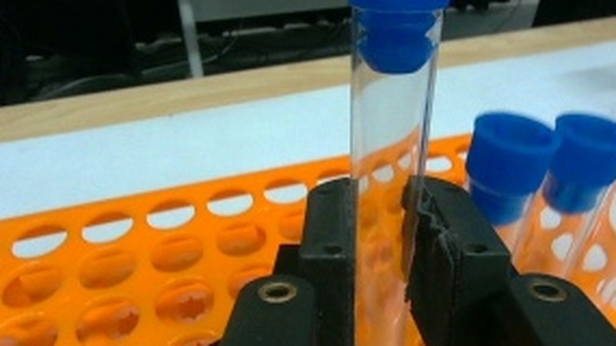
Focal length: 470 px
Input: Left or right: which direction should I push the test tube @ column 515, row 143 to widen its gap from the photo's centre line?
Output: Right.
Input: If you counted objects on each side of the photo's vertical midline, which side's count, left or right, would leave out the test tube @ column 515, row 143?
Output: Left.
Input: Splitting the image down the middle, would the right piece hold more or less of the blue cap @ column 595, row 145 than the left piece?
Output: More.
